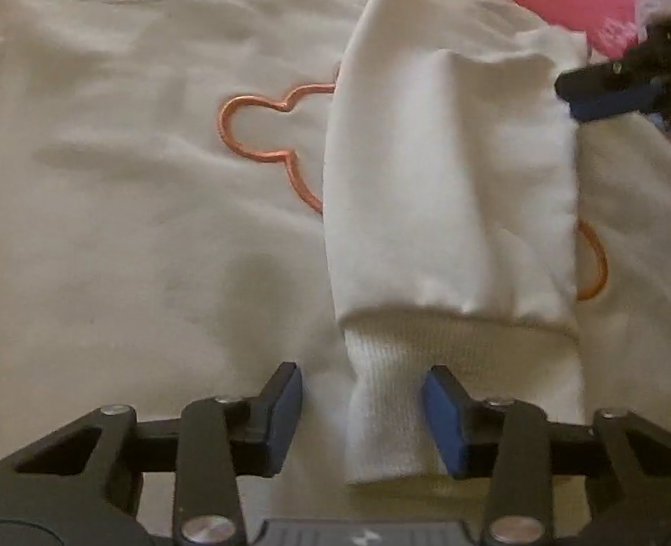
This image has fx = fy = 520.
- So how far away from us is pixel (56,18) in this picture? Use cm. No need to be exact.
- 22cm.
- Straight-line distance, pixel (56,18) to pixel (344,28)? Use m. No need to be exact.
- 0.16m.
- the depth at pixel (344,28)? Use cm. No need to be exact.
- 29cm.
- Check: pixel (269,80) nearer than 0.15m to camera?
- No.
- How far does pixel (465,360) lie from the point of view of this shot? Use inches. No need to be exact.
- 6in.
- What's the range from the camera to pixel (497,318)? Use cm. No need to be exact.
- 17cm.
